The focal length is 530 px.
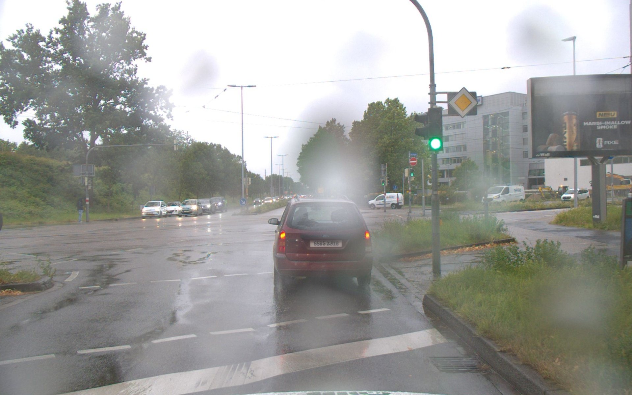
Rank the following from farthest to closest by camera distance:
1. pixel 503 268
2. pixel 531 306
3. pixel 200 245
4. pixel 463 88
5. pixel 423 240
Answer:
pixel 200 245
pixel 423 240
pixel 463 88
pixel 503 268
pixel 531 306

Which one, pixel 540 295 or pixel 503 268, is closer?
pixel 540 295

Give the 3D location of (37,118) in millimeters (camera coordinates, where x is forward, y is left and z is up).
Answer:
(50011, 26744, 6779)

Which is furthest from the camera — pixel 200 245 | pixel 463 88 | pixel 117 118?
pixel 117 118

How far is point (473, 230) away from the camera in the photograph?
14475mm

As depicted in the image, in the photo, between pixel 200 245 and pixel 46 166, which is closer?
pixel 200 245

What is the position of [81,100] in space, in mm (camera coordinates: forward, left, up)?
(55745, 25173, 9362)

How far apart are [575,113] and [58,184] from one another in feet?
180

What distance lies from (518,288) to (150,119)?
5702 centimetres

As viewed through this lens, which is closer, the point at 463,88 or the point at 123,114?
the point at 463,88

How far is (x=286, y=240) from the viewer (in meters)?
8.14

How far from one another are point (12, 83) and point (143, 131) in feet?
42.6

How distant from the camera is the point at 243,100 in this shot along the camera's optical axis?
146ft

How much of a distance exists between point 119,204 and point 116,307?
215 ft

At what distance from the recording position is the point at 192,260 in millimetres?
12868

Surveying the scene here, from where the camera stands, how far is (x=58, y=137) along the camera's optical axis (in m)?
55.3

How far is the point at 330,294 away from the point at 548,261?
3288 millimetres

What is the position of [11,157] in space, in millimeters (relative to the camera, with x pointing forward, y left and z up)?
(57231, 33330, 3822)

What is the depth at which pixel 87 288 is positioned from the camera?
8.96 metres

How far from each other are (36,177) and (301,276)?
56304mm

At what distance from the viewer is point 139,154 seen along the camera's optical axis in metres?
54.0

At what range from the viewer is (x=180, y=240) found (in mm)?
18550

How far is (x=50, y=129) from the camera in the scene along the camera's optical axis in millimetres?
56304
